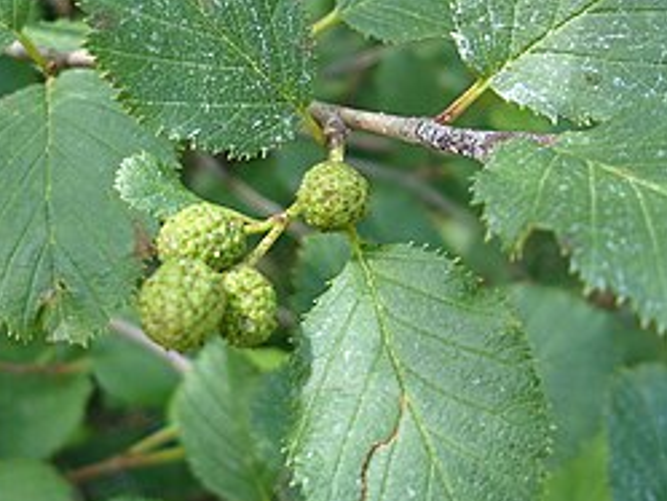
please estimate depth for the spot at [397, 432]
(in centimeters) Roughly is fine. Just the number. 27
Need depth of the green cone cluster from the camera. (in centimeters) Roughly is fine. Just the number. 27
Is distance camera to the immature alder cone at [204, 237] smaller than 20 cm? nope
